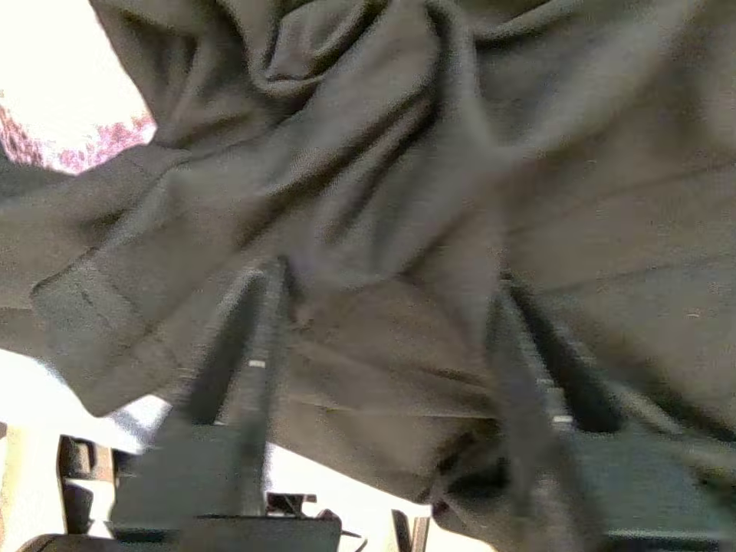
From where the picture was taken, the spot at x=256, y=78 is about 8.2 cm away.
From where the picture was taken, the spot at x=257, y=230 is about 9.0 cm away.
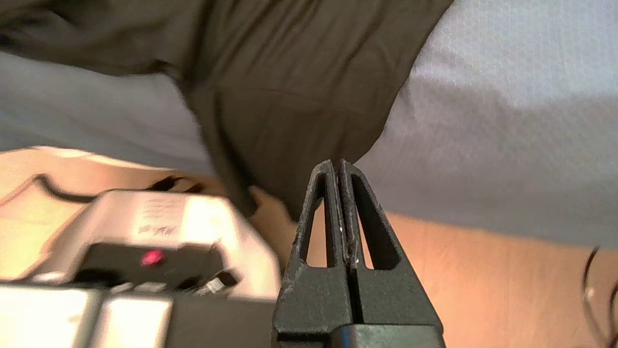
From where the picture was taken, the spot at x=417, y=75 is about 26.8 cm away.
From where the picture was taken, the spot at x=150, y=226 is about 59.2 cm away.
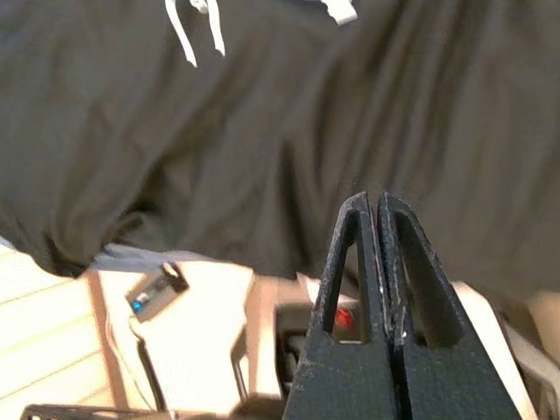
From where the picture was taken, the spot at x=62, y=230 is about 46.0 cm away.
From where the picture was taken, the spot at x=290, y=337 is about 82.2 cm away.
